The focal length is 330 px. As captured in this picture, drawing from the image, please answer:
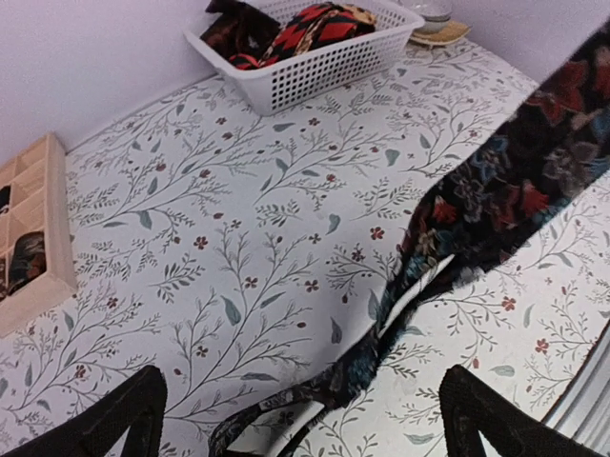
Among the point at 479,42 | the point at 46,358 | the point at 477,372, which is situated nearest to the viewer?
the point at 477,372

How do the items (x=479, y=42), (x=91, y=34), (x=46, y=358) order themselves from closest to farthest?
(x=46, y=358) → (x=91, y=34) → (x=479, y=42)

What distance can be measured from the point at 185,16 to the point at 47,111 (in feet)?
0.969

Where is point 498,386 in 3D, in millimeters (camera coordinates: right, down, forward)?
(191, 158, 250)

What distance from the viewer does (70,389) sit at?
26.5 centimetres

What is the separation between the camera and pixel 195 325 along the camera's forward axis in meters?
0.306

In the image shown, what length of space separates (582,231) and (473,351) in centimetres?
25.2

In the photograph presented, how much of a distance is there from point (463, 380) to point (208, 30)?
0.575 meters

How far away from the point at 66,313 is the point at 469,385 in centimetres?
41.6

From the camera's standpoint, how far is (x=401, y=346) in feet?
0.932

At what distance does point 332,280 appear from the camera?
1.067 ft

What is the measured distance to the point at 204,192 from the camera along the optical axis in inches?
15.63

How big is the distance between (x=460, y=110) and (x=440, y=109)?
37 millimetres

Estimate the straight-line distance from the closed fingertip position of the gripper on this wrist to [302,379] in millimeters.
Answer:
202

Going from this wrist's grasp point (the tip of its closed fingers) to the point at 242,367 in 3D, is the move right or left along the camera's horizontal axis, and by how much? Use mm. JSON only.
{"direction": "left", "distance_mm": 56}

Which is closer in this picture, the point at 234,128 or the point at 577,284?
the point at 577,284

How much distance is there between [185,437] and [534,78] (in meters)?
0.886

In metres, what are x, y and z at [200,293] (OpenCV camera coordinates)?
(-0.106, 0.073, 0.325)

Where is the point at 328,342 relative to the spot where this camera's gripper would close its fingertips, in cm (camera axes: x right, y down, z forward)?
(2.4, 6.0, 19.8)

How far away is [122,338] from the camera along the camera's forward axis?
299 mm

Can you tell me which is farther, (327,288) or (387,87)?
(387,87)

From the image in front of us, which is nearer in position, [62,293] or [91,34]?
[62,293]

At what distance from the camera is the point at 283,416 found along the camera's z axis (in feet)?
0.838

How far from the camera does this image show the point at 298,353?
0.941 ft

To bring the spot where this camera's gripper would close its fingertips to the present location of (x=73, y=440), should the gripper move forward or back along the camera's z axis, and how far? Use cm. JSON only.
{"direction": "back", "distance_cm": 4.5}

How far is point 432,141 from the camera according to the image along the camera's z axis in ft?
1.394

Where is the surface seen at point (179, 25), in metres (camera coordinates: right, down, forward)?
(-0.214, -0.348, 0.469)
